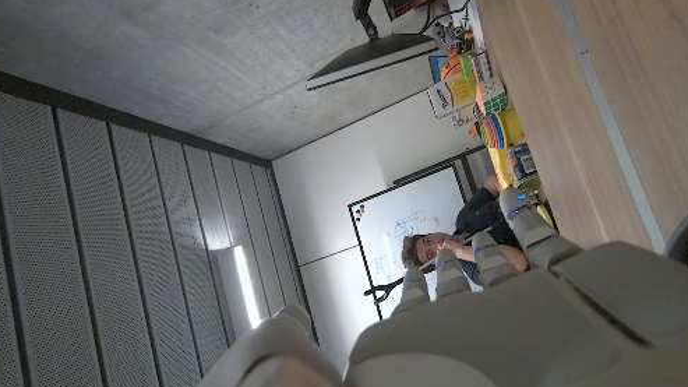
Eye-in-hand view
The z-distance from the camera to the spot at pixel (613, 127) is 23.3 cm.
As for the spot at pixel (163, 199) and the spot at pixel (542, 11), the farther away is the spot at pixel (163, 199).
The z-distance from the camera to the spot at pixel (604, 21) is 21.1 cm.
